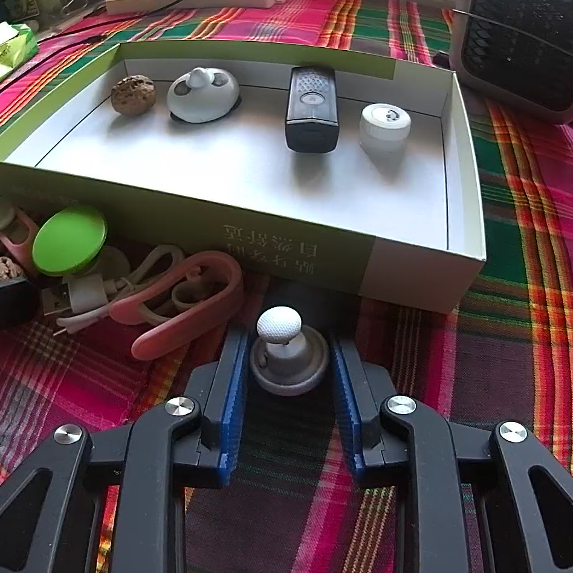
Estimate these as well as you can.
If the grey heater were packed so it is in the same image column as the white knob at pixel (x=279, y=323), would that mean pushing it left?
Yes
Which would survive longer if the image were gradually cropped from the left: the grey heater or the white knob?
The grey heater
